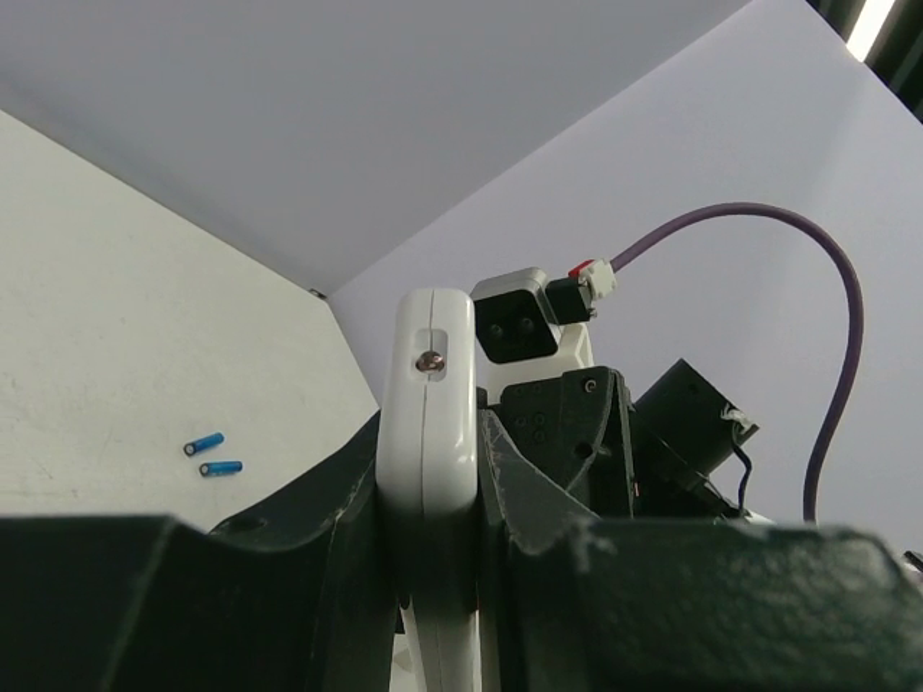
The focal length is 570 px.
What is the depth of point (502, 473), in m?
0.096
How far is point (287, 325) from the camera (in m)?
0.789
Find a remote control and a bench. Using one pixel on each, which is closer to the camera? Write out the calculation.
Remote control: at (437, 418), depth ≈ 9.4 cm
Bench: at (116, 332), depth ≈ 46.2 cm
Compare the depths: 9.4 < 46.2
Closer: remote control
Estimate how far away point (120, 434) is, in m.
0.403
